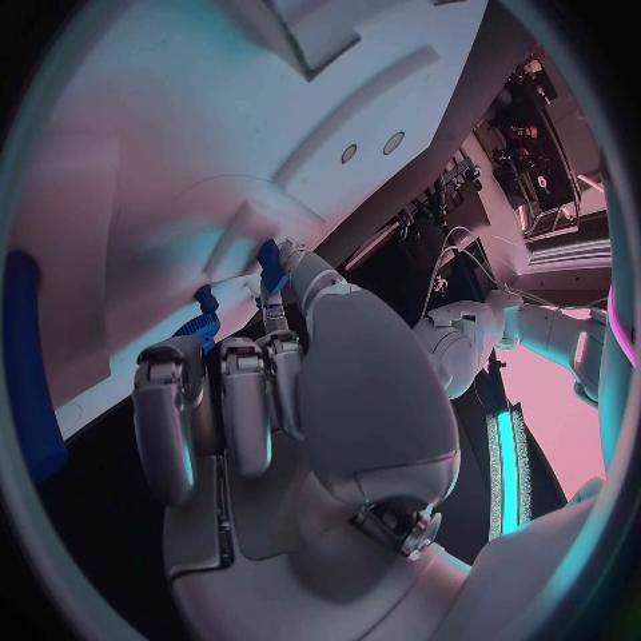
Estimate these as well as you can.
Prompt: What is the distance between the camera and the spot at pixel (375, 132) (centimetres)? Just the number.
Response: 8.6

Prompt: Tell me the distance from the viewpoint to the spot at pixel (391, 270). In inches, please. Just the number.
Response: 92.6

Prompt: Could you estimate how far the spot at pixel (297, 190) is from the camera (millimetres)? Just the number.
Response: 96

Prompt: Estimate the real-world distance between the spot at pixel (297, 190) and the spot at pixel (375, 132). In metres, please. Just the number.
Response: 0.059

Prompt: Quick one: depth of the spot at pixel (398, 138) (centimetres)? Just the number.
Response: 10.4

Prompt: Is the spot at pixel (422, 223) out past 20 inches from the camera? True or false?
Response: True.

